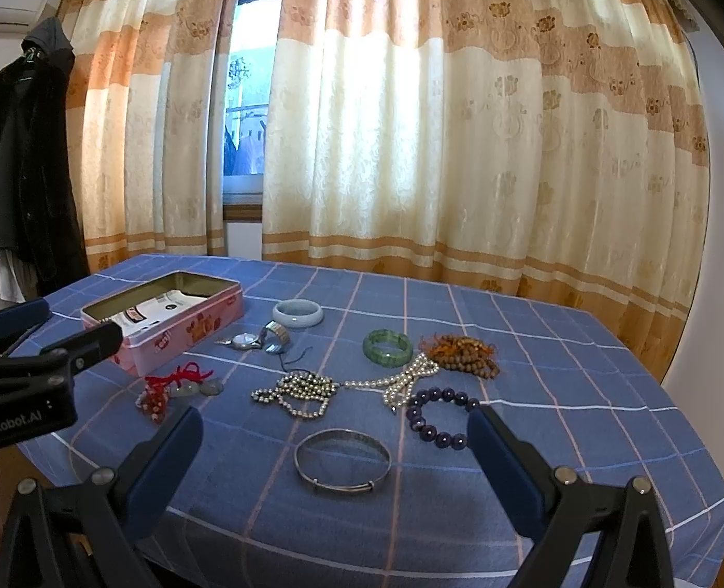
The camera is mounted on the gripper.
Operator: What's the length of the vector from the blue checked tablecloth at (574, 378) to the surface at (354, 375)?
A) 3.5 inches
B) 11.8 inches
C) 1.9 inches
D) 6.4 inches
Robot: B) 11.8 inches
Operator: nearer the camera? the surface at (504, 326) or the blue checked tablecloth at (574, 378)
A) the surface at (504, 326)
B) the blue checked tablecloth at (574, 378)
Robot: B) the blue checked tablecloth at (574, 378)
Operator: Is the surface at (354, 375) nearer than 7.4 inches to the camera or not?
A) Yes
B) No
Robot: B) No
Operator: How far from the surface at (504, 326) is the surface at (195, 516)?
A) 33.9 inches
B) 19.2 inches
Robot: B) 19.2 inches
